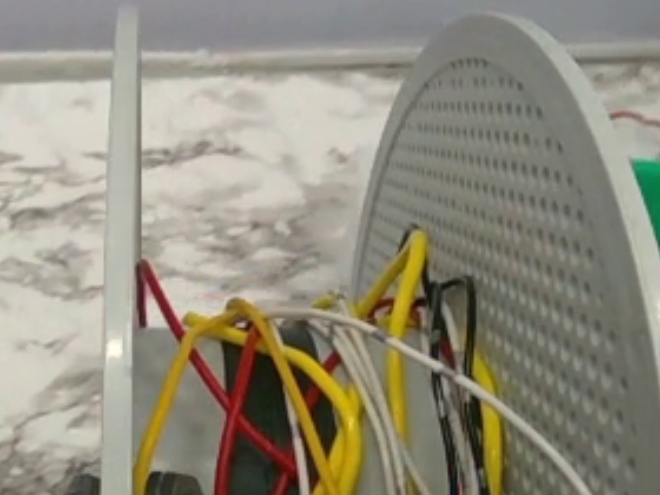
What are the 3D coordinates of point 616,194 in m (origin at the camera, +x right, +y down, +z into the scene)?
(0.035, -0.006, 0.135)

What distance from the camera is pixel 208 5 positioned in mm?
731

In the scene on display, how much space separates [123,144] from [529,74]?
0.065 metres

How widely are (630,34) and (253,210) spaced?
0.394 meters

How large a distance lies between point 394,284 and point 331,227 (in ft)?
1.506

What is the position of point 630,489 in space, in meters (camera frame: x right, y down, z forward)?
(0.036, 0.029, 0.126)

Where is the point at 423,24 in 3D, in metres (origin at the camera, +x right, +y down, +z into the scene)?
(0.065, -0.164, 0.803)

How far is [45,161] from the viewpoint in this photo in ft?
2.085

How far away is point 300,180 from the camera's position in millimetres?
675

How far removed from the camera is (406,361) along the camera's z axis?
0.176 metres

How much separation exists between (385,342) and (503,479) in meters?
0.033

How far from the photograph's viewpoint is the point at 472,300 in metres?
0.172

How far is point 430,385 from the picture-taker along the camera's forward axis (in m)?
0.169

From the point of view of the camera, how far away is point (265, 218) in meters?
0.643

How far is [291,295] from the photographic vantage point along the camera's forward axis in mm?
605

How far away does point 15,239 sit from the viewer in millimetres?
588
